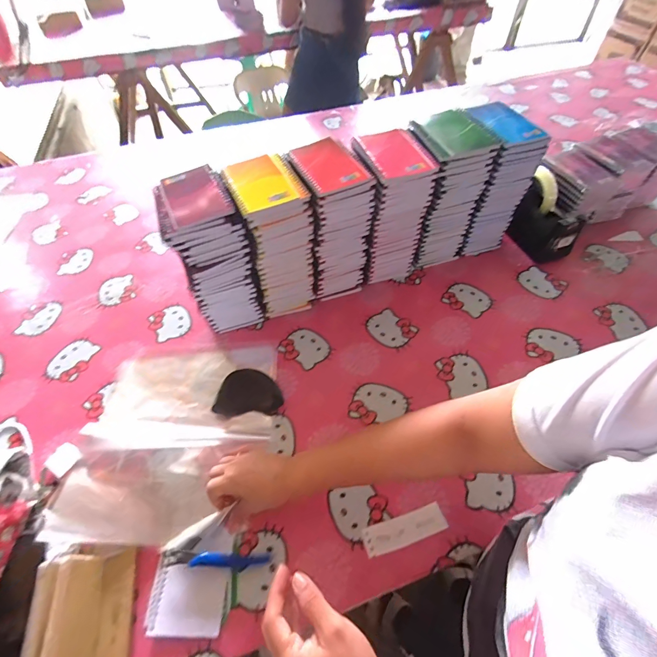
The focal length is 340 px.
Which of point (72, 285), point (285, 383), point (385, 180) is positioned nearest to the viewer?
point (385, 180)

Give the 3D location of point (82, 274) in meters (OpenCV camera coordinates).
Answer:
(-0.516, -0.114, 0.713)

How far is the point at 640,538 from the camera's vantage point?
18.4 cm

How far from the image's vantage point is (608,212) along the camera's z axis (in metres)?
0.741

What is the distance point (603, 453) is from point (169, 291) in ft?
2.254

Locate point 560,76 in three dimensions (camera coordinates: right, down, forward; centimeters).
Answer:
(80.1, -87.0, 117.2)

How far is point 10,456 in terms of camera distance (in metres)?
0.447

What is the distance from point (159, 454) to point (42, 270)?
530 millimetres

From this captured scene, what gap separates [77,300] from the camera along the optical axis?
673mm

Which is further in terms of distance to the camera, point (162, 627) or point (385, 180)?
point (385, 180)

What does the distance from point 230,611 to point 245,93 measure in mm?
2778

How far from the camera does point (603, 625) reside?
18.8 centimetres

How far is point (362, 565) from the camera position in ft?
1.357

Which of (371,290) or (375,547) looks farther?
(371,290)

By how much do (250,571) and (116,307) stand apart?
51.7 centimetres

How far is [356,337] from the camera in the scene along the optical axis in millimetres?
600

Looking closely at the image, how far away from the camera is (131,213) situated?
32.09 inches

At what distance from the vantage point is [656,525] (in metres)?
0.181

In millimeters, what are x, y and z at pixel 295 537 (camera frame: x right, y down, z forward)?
(-42, 267, 433)

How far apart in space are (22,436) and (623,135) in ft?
4.147

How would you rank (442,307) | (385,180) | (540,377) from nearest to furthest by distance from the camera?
(540,377), (385,180), (442,307)

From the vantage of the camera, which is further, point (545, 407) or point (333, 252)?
point (333, 252)

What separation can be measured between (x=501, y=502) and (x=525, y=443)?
22.9 cm
